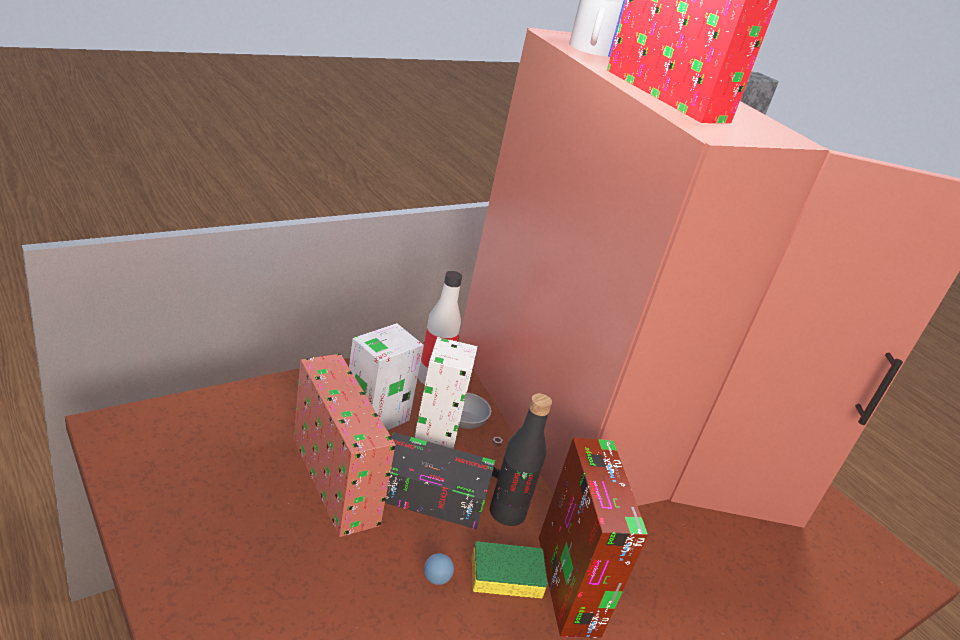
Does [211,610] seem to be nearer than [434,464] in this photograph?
Yes

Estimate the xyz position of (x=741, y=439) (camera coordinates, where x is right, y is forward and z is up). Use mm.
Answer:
(422, 1245, -193)

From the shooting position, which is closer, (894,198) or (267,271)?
(894,198)

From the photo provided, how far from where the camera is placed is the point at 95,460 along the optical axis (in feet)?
3.80

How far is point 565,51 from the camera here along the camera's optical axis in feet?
3.87

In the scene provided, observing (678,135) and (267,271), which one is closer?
(678,135)

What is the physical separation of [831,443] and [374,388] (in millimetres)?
739

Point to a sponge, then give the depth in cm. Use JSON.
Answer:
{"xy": [508, 570], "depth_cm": 109.8}

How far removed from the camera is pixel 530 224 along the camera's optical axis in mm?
1298

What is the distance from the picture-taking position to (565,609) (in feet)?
3.44

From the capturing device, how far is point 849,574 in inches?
49.91

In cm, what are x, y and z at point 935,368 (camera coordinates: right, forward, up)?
(201.2, 341.2, -21.4)

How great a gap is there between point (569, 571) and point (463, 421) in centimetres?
37.6

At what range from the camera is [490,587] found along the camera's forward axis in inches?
42.82

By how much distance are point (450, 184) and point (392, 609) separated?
322.5cm

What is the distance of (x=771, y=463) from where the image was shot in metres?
1.27

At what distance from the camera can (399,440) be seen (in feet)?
4.02

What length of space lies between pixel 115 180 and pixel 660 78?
9.821 ft
